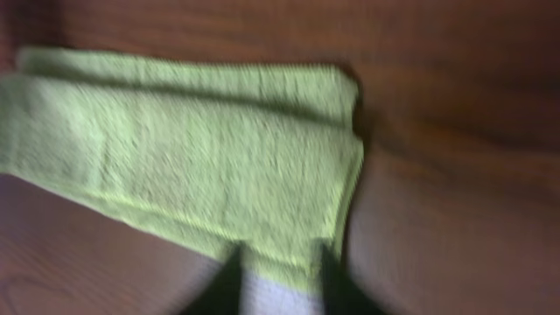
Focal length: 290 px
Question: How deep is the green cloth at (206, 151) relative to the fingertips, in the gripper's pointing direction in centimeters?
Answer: 9.4

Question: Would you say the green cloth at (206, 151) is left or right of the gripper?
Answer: left

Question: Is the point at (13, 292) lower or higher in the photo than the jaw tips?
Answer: lower

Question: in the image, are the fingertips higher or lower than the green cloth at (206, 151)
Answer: lower

